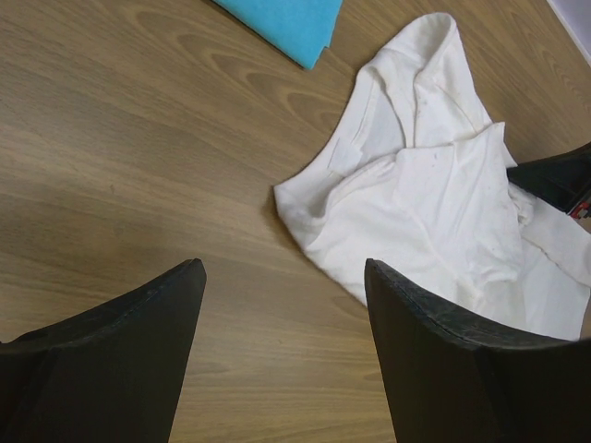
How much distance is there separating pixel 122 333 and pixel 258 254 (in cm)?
19.3

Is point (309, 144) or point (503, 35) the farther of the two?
point (503, 35)

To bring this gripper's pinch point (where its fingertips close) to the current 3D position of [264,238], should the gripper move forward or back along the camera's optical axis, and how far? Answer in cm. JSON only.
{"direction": "forward", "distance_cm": 12.8}

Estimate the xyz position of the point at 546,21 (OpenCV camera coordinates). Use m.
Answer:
(0.337, -0.279, 0.486)

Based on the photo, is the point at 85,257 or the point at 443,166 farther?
the point at 443,166

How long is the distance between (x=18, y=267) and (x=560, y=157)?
1.724 feet

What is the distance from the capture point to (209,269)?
255 millimetres

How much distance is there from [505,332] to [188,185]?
0.211m

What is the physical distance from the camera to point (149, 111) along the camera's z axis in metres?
0.225

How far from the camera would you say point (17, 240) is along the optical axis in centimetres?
19.4

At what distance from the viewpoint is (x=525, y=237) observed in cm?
48.3

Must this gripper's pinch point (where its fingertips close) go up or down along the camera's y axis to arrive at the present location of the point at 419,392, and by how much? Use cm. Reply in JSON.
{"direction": "down", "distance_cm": 2.4}

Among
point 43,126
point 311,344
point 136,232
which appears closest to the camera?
point 43,126

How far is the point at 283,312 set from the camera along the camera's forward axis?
29.2 cm

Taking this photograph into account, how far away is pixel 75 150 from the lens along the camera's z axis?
205 millimetres

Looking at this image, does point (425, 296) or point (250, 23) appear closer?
point (425, 296)

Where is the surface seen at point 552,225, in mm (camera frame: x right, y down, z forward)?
(381, -2, 534)

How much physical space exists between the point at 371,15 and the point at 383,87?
0.205 ft

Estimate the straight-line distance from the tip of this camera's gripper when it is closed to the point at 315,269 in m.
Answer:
0.160

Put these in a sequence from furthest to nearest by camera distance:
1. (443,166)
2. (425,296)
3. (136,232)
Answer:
1. (443,166)
2. (136,232)
3. (425,296)

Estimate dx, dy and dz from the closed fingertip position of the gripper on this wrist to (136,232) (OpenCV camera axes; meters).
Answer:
(-0.096, -0.013, 0.077)

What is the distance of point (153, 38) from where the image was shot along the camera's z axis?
0.732 ft

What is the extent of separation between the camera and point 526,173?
0.439 m

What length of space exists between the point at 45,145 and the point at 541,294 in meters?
0.627

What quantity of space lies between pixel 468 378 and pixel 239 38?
0.259 meters

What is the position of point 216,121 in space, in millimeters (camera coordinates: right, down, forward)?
(-56, -73, 250)

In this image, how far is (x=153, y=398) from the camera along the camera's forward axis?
10.0 centimetres
